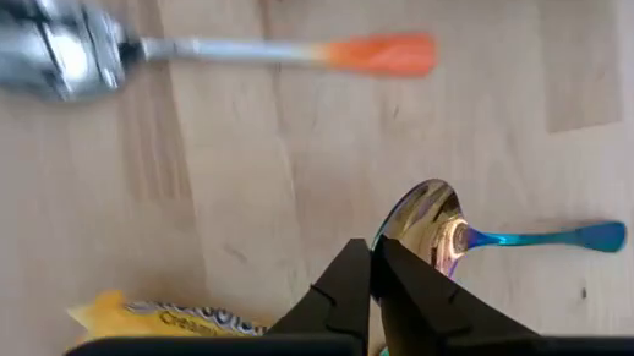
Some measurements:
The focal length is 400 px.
Which object, pixel column 32, row 165 or pixel column 579, row 103, has more distance to the camera?
Answer:
Pixel column 579, row 103.
Distance of the blue handle located at column 540, row 236 relative to pixel column 574, row 125 in inches?
Answer:
Approximately 2.5 inches.
What's the distance from my viewpoint to the blue handle located at column 540, row 236 in inches?
Answer:
Approximately 8.2 inches.
Of pixel column 574, row 125 and pixel column 88, row 307, which sits deeper in the scene?
Answer:
Pixel column 574, row 125.
depth of pixel column 9, row 88
Answer in inches.
Answer:
Approximately 6.4 inches.
Find the depth of pixel column 332, row 225. Answer in inches.
Answer:
Approximately 7.7 inches.
In the actual world, pixel column 32, row 165 is how far from pixel column 129, row 299 in inches?
Answer:
Approximately 2.9 inches.
Could you estimate how far pixel column 129, row 299 is from the camera in inches?
Answer:
Approximately 7.3 inches.
